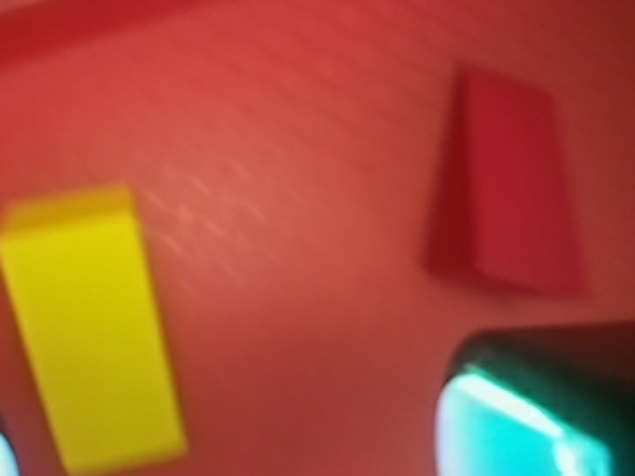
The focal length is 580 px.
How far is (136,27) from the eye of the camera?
5.66 inches

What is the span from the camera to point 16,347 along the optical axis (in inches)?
5.28

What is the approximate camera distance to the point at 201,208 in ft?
0.485

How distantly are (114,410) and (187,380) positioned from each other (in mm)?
21

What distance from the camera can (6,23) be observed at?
0.424 ft

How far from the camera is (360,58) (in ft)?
0.527

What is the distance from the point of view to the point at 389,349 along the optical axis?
0.528 feet

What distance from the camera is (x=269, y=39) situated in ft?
0.504

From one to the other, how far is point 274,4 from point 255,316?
0.277 feet

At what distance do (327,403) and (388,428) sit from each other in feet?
0.061

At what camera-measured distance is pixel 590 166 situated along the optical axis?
18.0 cm

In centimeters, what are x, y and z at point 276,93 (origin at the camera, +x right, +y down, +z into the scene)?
(-1.1, -3.9, 15.4)

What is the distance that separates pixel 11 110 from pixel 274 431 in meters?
0.107

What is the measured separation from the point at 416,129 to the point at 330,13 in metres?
0.040

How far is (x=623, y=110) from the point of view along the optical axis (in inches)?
7.24

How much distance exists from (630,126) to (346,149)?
0.093 meters

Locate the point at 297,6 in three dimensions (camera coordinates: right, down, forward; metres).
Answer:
(-0.005, -0.064, 0.156)

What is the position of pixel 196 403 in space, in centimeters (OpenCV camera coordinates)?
(-3.1, 4.3, 14.6)
